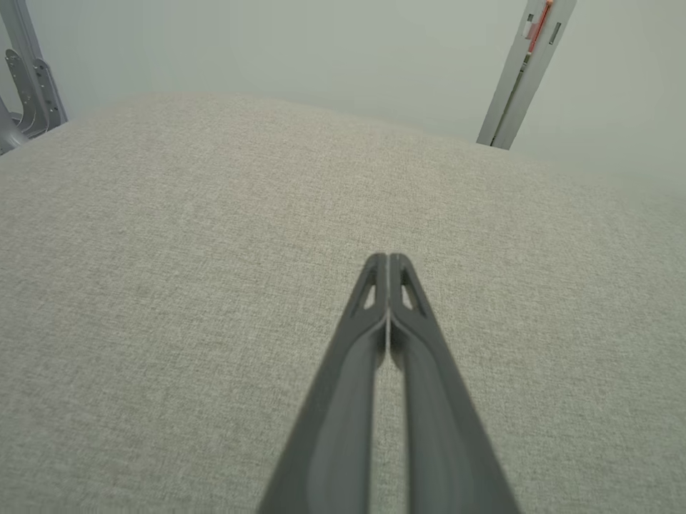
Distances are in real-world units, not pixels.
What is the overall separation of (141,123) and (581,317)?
41.7cm

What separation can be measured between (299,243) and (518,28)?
623mm

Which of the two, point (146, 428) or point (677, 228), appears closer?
point (146, 428)

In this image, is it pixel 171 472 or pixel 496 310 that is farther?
pixel 496 310

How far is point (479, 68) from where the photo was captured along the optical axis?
624 millimetres

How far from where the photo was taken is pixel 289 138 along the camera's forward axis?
348 mm

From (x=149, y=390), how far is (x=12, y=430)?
0.053 m

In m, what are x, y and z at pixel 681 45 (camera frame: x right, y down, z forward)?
(0.602, -0.379, 0.520)

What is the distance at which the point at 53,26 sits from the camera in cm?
73.3

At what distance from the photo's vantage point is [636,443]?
0.534ft

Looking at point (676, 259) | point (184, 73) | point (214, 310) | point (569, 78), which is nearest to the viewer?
point (214, 310)

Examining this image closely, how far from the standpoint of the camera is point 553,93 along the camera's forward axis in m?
0.621

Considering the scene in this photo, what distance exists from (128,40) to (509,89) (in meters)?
0.788

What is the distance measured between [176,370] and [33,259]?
119 millimetres

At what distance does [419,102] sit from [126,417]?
70.3cm

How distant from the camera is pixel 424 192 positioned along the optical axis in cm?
29.7

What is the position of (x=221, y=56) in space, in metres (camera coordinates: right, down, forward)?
(-0.248, -0.413, 0.714)

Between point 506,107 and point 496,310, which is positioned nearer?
point 496,310

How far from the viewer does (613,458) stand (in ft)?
0.520

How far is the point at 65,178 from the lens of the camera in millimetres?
271

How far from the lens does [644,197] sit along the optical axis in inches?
14.33

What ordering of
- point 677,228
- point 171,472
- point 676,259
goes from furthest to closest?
point 677,228
point 676,259
point 171,472

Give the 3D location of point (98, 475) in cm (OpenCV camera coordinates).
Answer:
(-9.6, 8.6, 14.3)
